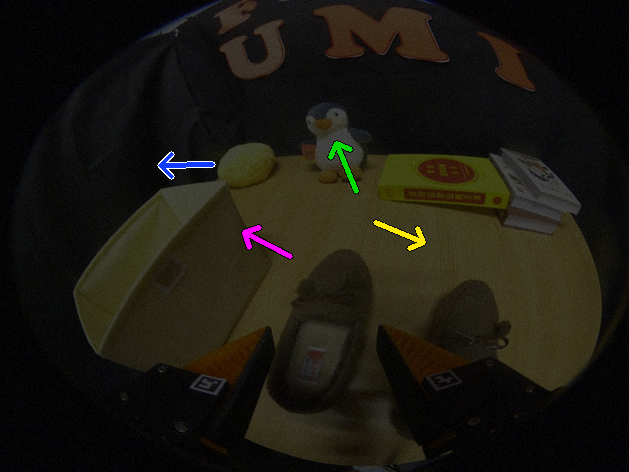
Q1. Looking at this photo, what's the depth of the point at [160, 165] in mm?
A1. 782

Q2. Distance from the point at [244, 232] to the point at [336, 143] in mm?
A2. 327

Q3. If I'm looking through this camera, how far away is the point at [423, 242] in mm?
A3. 319

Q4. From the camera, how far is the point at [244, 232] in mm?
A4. 277

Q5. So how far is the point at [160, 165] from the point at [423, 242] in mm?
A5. 1103

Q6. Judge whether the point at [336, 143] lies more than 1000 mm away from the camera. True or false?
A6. False

